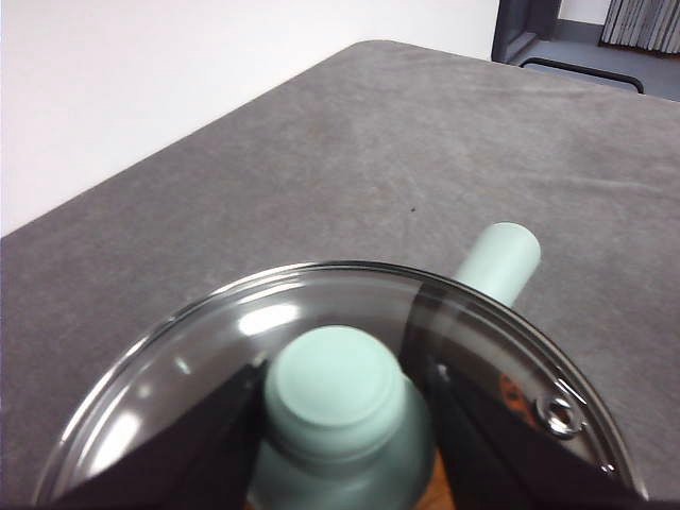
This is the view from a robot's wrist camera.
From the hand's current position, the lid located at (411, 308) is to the right.
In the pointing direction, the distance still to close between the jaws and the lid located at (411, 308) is 0.060 m.
